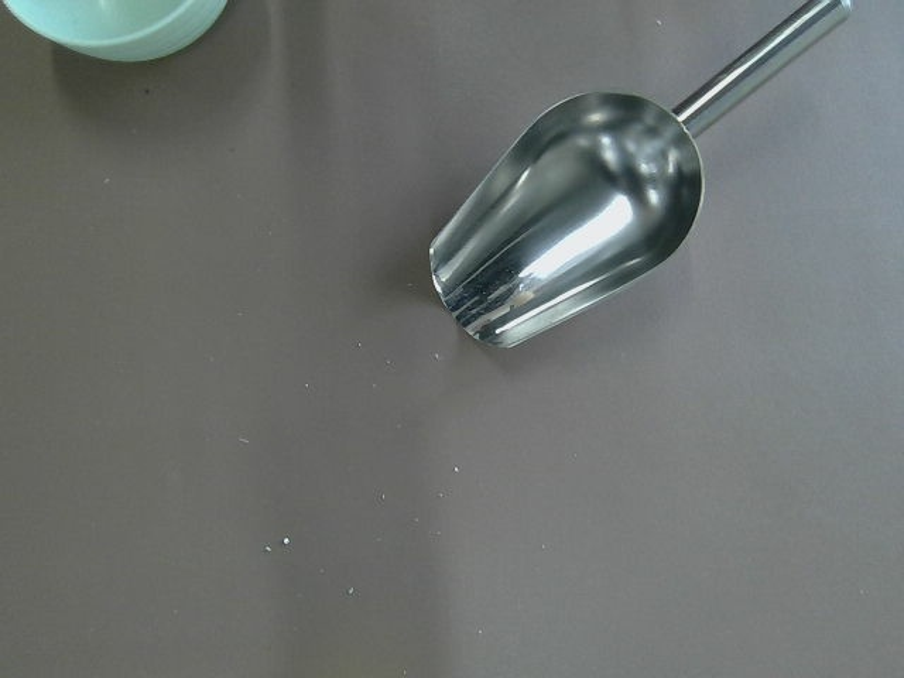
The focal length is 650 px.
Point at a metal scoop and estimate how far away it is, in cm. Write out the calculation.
Position in the image: (572, 219)
Edge pixels: (439, 296), (786, 65)
Span in pixels = sqrt((786 - 439)^2 + (296 - 65)^2) = 417 px
Real span: about 20.6 cm
Depth = focal length * real span / span in pixels = 650 * 20.6 / 417 = 32.1 cm
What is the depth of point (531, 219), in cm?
33.8
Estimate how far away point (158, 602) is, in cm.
36.6
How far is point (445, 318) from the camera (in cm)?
36.6
